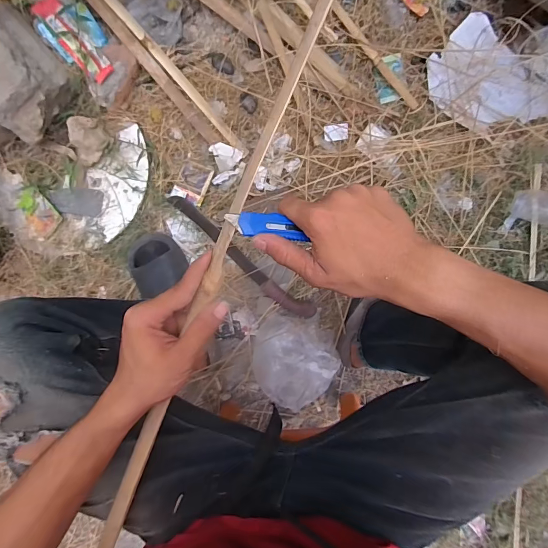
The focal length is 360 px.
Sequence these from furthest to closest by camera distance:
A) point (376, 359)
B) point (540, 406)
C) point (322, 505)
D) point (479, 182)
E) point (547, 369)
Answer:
point (479, 182), point (376, 359), point (322, 505), point (540, 406), point (547, 369)

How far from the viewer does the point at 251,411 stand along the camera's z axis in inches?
32.96

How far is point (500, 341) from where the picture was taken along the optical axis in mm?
273

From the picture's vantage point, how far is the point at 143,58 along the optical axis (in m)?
0.753

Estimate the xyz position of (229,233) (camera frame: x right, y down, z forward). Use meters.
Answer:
(-0.040, -0.036, 0.319)

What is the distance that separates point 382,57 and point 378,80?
0.163 ft

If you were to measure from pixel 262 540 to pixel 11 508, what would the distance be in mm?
241

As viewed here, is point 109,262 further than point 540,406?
Yes

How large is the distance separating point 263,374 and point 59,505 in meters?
0.466

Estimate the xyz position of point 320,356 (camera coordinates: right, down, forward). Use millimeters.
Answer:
(98, 176, 756)

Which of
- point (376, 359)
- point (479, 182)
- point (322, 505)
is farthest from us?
point (479, 182)

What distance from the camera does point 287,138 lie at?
0.767m

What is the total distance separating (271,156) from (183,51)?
29.8 cm

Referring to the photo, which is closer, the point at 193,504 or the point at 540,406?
the point at 540,406

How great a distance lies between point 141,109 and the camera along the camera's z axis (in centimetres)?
78.2

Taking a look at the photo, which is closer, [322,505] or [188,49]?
[322,505]

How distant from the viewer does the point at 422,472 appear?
411 mm

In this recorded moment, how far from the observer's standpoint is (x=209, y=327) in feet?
1.062

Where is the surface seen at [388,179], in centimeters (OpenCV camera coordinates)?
(24.7, -20.4, 77.0)

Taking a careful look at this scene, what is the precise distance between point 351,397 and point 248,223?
2.109ft

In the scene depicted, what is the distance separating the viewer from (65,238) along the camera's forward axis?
2.608 feet

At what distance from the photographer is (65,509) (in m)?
0.333

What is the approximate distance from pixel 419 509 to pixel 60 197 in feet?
2.817
